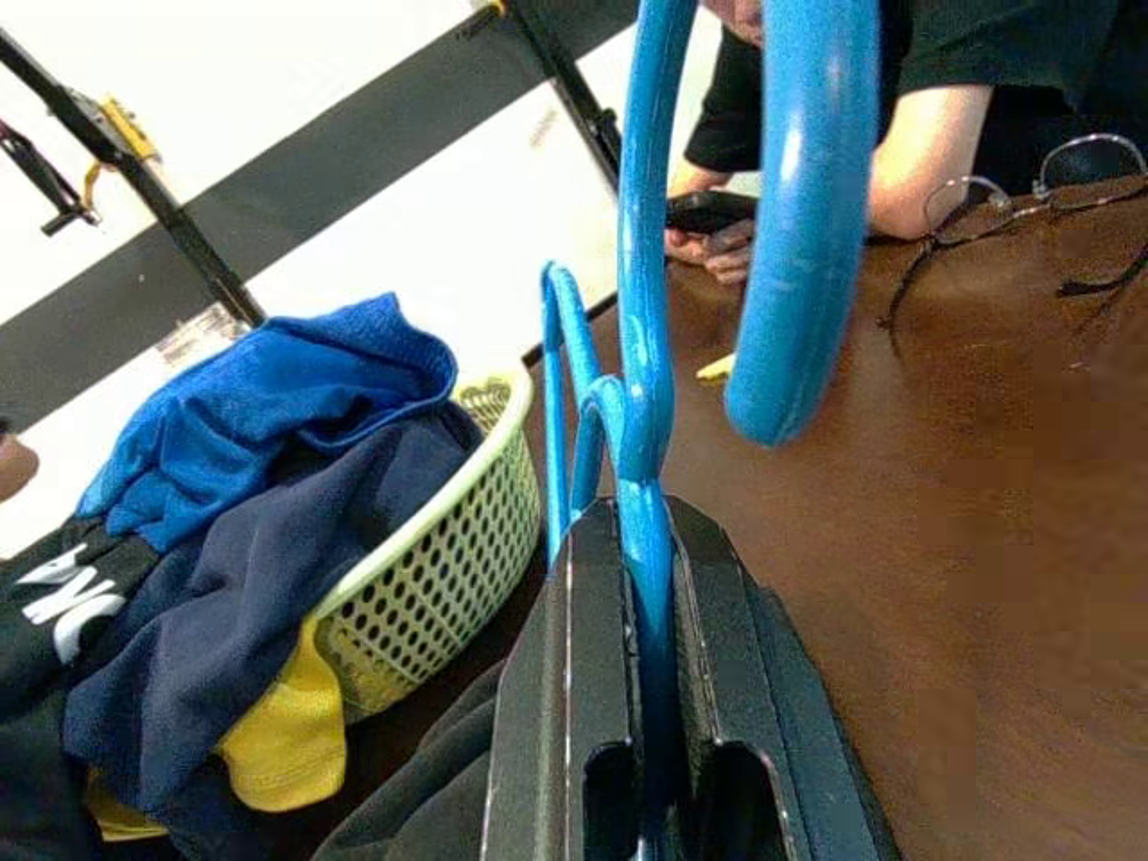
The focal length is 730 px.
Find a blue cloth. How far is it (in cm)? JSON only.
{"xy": [320, 381], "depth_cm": 36.6}
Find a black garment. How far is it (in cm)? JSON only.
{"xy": [1062, 63], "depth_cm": 47.1}
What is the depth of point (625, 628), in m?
0.077
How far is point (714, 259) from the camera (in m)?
0.629
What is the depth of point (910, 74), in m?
0.515
